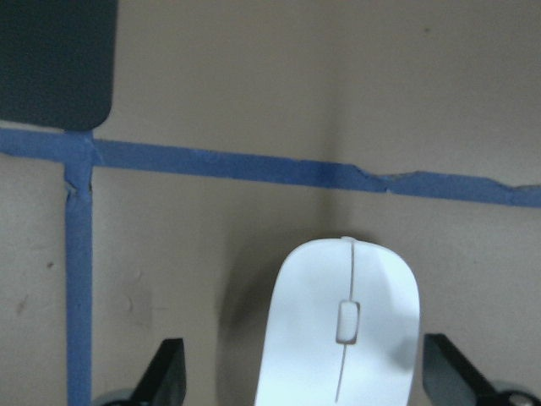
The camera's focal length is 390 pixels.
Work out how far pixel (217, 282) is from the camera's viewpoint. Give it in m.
Close to 0.157 m.
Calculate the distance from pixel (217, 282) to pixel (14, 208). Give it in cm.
Close to 8.1 cm.
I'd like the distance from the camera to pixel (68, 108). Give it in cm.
I'd estimate 13.9 cm.
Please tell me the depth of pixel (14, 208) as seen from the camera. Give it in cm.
14.7 cm.
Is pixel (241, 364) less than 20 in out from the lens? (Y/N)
Y.
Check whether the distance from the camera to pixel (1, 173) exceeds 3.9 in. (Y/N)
Y.
